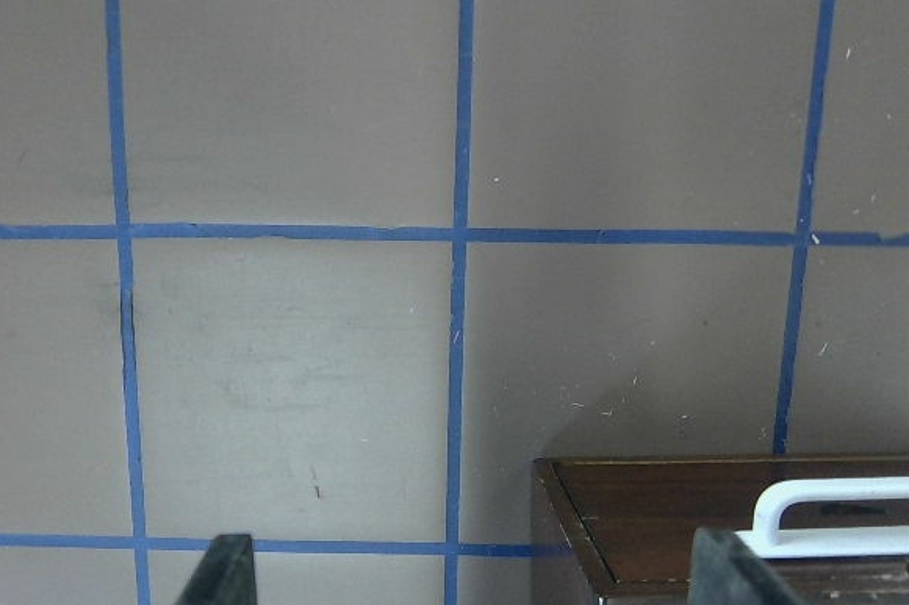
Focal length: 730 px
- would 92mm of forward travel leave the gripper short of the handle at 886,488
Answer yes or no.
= Yes
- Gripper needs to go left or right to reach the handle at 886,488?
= right
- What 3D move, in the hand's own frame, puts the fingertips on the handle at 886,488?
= 234mm right, 76mm down, 227mm forward
